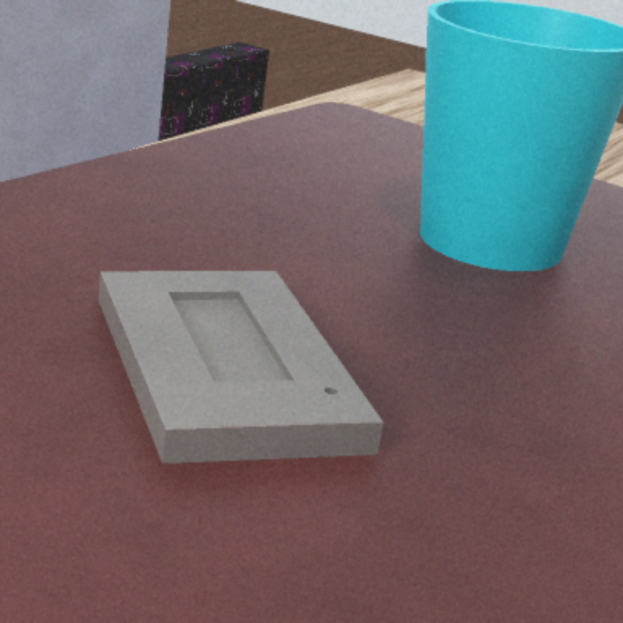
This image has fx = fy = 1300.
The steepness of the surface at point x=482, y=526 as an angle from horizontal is 0°.
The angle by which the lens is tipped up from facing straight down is 66°.
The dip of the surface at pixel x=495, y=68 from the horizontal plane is 82°.
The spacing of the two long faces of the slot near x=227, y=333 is 26 mm.
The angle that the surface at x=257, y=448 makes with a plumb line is 0°.
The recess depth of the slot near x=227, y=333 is 3 mm.
